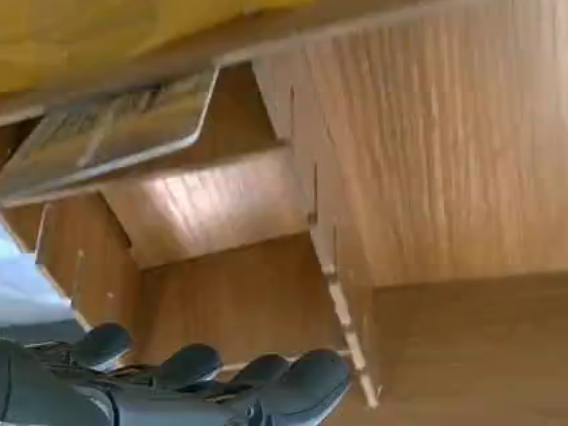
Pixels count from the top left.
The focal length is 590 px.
From the lens, the spot at (0, 290) is about 282 cm away.
The direct distance between the card @ (105, 134) and the box @ (483, 167) works out to 14 cm.
The Euclidean distance from the spot at (509, 37) to the spot at (548, 380) measures 12 cm.
Seen from the camera, of the card @ (105, 134) and the spot at (509, 37) the further one is the spot at (509, 37).
